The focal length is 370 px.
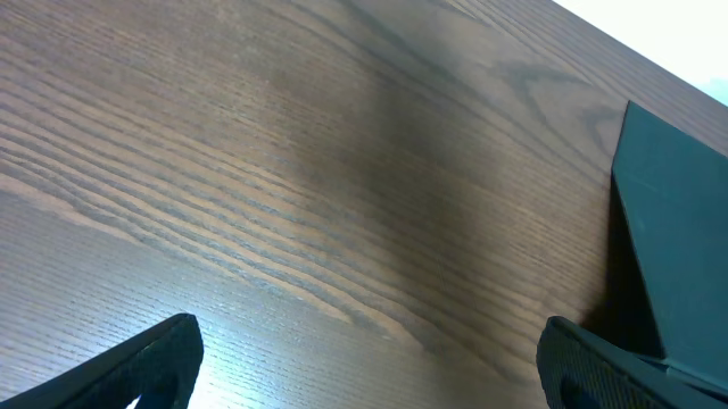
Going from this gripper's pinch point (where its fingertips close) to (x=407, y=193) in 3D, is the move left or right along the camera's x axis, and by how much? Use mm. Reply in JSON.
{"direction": "right", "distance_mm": 33}

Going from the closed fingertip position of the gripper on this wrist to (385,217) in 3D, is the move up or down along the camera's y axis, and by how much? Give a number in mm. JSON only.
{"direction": "up", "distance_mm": 24}

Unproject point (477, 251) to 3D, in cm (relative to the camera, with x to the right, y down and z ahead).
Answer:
(9.1, 3.9, 30.7)

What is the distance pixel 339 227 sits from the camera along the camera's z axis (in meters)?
0.28

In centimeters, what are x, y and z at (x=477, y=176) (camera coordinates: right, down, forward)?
(9.4, -2.4, 31.5)

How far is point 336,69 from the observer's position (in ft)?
0.97

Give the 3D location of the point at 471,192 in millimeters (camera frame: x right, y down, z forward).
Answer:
(88, -11, 312)

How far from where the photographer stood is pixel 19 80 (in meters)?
0.24

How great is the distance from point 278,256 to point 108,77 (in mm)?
170

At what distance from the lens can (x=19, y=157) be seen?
9.23 inches

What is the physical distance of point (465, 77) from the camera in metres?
0.33

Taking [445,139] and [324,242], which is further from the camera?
[445,139]

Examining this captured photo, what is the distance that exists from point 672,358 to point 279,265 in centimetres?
27.2

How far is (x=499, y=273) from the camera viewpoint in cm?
30.9

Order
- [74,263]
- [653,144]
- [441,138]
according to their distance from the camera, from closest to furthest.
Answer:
[74,263] → [441,138] → [653,144]

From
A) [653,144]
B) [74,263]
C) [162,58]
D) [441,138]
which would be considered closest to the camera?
[74,263]

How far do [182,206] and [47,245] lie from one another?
0.272 ft

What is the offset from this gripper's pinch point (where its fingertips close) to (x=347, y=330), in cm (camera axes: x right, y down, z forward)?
(-1.4, 5.9, 17.7)

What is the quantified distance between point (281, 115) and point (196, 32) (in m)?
0.09

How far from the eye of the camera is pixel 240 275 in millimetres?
259

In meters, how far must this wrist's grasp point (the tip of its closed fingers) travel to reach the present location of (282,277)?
0.18

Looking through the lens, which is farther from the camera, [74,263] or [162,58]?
[162,58]

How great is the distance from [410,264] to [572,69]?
0.25 metres

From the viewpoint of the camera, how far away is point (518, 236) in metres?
0.32

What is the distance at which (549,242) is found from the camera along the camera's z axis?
0.33m

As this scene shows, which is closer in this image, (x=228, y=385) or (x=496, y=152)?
(x=228, y=385)

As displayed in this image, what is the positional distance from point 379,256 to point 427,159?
0.09 metres
